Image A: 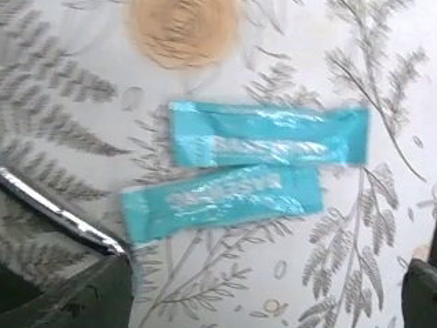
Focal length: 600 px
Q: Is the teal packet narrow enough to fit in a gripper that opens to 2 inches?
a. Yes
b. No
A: a
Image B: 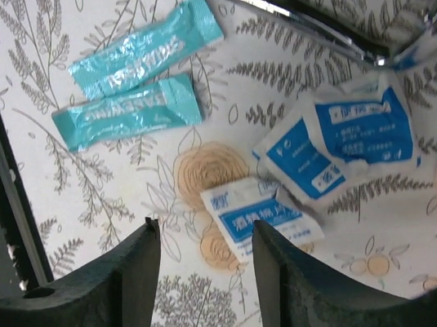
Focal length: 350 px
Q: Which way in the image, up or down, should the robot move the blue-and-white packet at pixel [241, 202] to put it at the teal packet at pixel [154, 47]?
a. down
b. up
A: b
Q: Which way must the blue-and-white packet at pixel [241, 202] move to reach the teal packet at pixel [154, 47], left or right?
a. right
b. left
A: b
